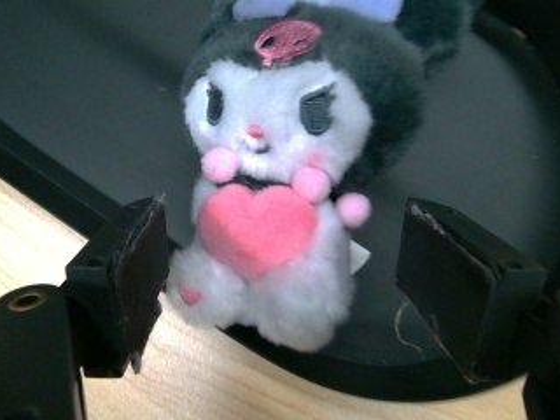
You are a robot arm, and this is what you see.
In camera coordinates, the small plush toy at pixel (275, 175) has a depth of 4.1 in.
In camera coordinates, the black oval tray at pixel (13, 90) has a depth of 6.0 in.
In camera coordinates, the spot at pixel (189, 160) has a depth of 5.9 in.
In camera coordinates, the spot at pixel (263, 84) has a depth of 4.0 in.
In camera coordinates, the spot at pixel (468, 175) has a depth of 5.9 in.
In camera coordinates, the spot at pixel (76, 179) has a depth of 5.9 in.
